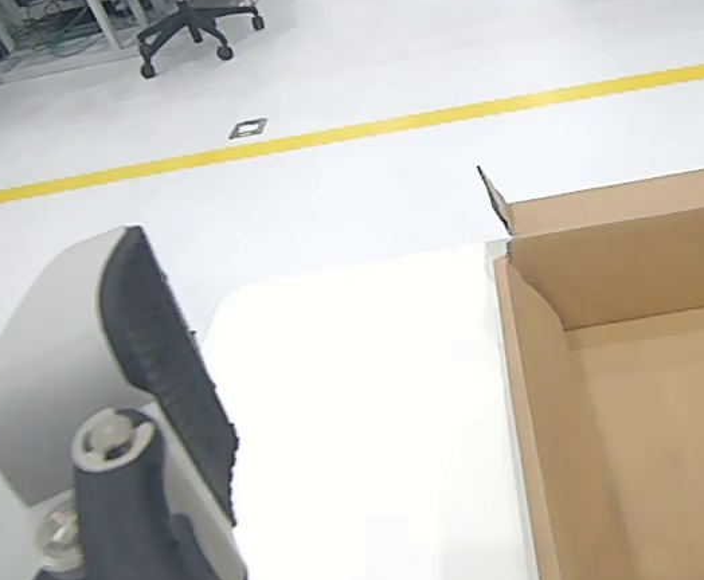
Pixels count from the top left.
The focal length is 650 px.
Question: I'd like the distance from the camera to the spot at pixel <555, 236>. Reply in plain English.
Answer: Looking through the camera, the spot at pixel <555, 236> is about 37.0 cm away.

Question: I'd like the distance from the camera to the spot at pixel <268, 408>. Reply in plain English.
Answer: Looking through the camera, the spot at pixel <268, 408> is about 42.6 cm away.

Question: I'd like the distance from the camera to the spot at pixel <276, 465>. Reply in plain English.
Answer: Looking through the camera, the spot at pixel <276, 465> is about 39.2 cm away.

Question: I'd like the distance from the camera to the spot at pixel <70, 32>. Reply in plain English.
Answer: Looking through the camera, the spot at pixel <70, 32> is about 377.4 cm away.

